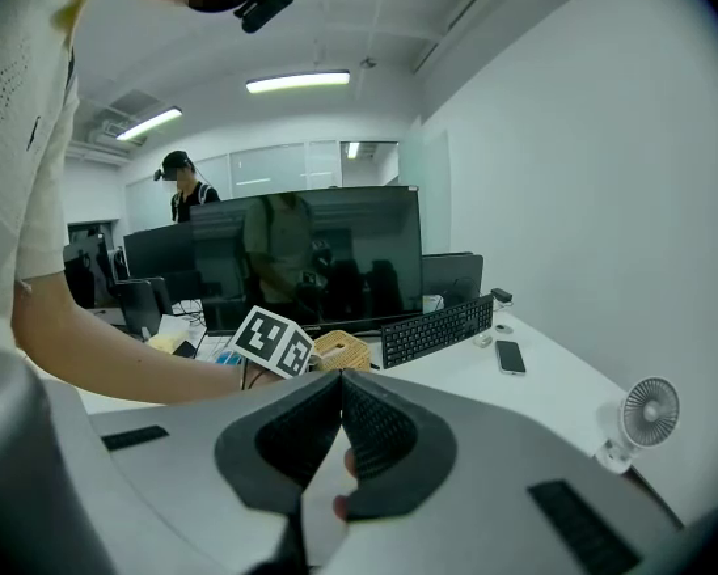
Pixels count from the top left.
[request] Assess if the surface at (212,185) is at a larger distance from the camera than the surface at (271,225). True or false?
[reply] true
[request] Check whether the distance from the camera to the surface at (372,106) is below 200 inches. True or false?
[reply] true
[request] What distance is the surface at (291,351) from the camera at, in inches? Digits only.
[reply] 9.0
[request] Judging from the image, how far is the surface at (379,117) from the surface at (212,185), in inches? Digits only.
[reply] 107.4
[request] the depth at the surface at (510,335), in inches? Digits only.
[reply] 23.1
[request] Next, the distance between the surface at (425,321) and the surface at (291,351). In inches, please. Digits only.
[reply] 15.6
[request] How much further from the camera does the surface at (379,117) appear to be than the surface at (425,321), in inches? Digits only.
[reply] 71.3
